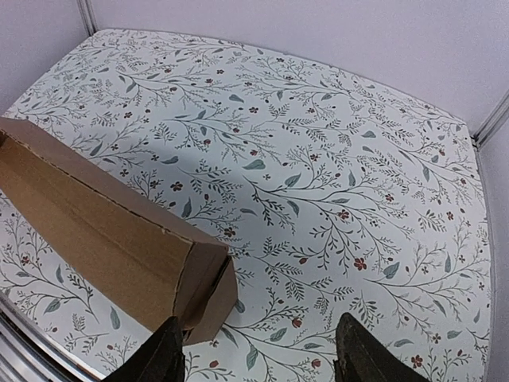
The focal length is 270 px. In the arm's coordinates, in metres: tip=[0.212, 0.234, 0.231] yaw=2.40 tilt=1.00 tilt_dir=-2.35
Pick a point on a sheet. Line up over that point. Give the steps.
Sheet: pixel (336, 182)
Going straight down, the gripper lands at: (248, 338)
Gap right in the image ≈ 0.136 m
Gap up in the image ≈ 0.216 m
Image right, in the arm's axes = (cos(yaw), sin(yaw)) = (cos(2.40), sin(2.40)) = (-0.737, 0.675)
Image up, in the arm's axes = (-sin(yaw), cos(yaw)) = (-0.675, -0.737)
Move = gap right · image right + gap up · image up = 0.136 · (-0.737, 0.675) + 0.216 · (-0.675, -0.737) = (-0.246, -0.067) m
Target = tip + move = (0.212, 0.234) + (-0.246, -0.067) = (-0.034, 0.167) m
Length of the move = √((-0.246)² + (-0.067)²) = 0.255 m
Already lined up (within 0.02 m)? 0.255 ≥ 0.02, so no
